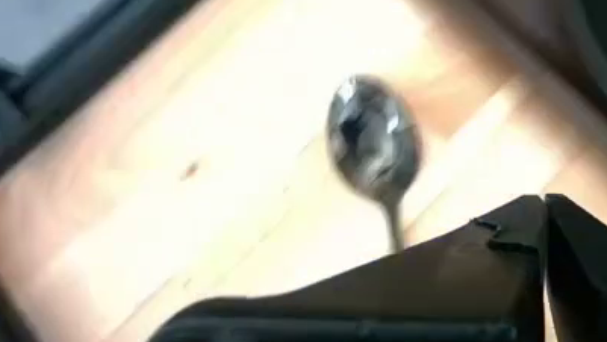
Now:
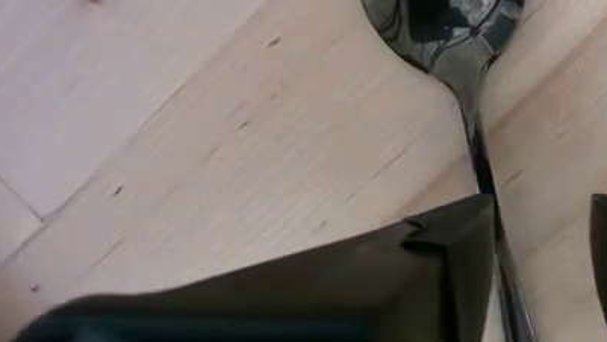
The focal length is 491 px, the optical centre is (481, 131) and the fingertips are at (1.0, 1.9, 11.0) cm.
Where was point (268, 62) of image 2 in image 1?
[283, 199]
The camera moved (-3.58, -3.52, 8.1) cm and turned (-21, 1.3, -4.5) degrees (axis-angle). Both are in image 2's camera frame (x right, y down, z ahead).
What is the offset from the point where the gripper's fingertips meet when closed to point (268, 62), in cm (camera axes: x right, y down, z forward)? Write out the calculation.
Match in image 1: (283, 199)
Lens distortion: small
Corrected for the turn = (283, 199) rotated by (21, -1.3, 4.5) degrees = (267, 0)
Parallax in y = 0 − 62 = -62 px
Pixels from centre = 0 − 131 = -131 px
Depth = (focal length × move down − pixels from centre × move ahead) ÷ parallax = (491 × (-3.52) − (-131) × 8.1) ÷ (-62) = (-1728.32 − (-1061.1)) ÷ (-62) = -667.22 ÷ (-62) = 10.8 cm
Right of the camera = (x − centre x) × depth ÷ focal length = (268 − 481) × 10.8 ÷ 491 = -4.7 cm
Down from the camera = (y − centre y) × depth ÷ focal length = (62 − 131) × 10.8 ÷ 491 = -1.5 cm
Offset = (right, down, depth) − fingertips = (-4.7, -1.5, 10.8) − (1.0, 1.9, 11.0) = (-5.7, -3.4, -0.2) cm
Would closing now pinch that exact spot? no
